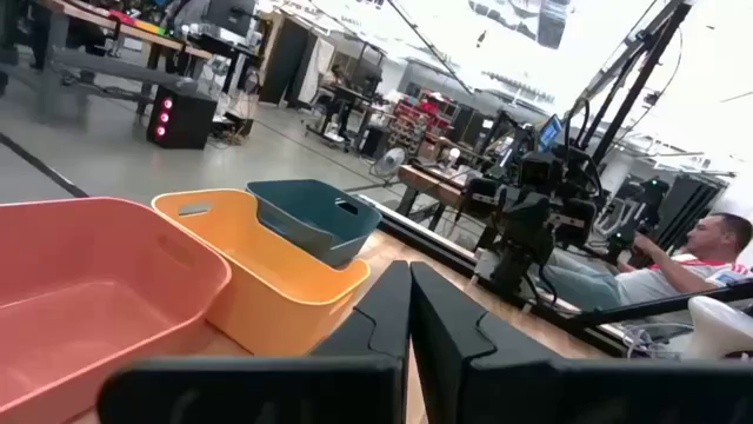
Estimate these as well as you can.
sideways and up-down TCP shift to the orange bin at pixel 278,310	0.09 m to the left / 0.12 m down
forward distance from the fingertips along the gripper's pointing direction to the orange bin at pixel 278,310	0.16 m
